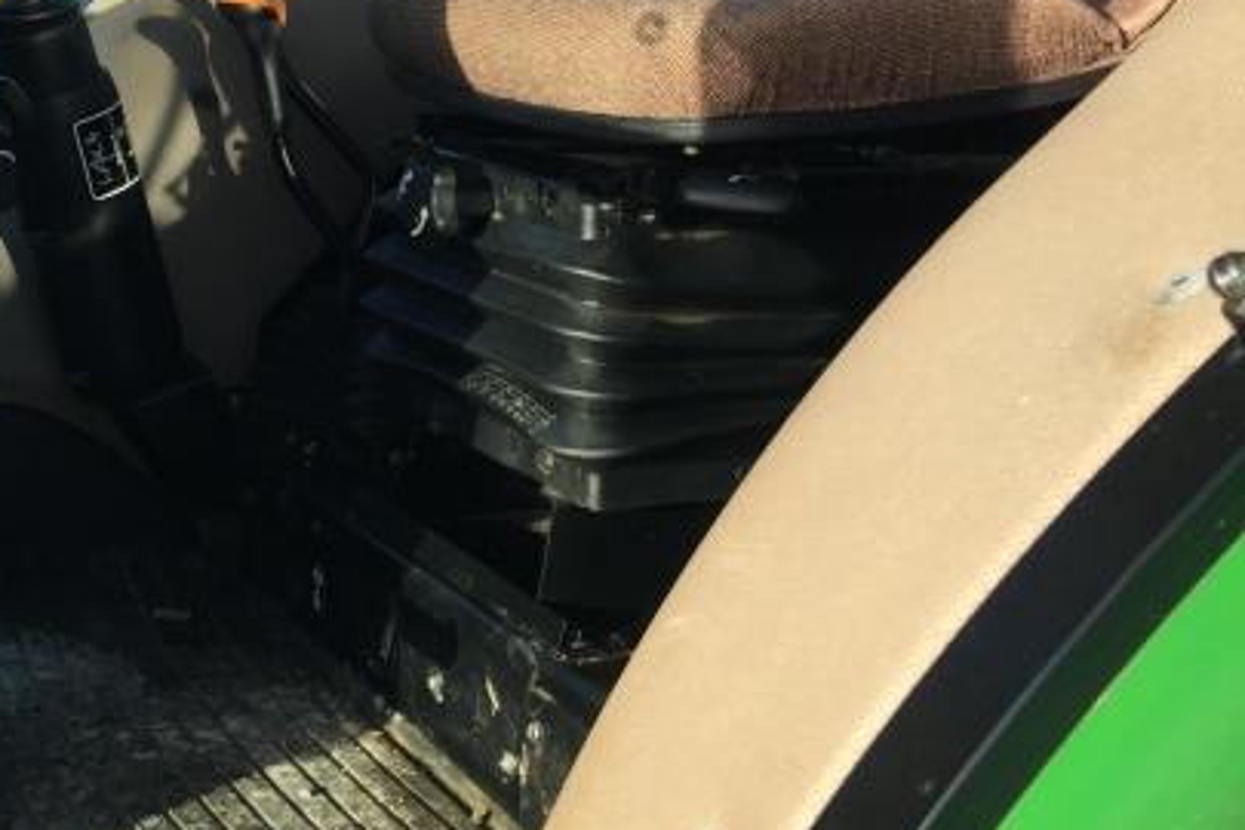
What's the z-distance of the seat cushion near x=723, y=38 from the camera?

Looks like 187.3 cm.

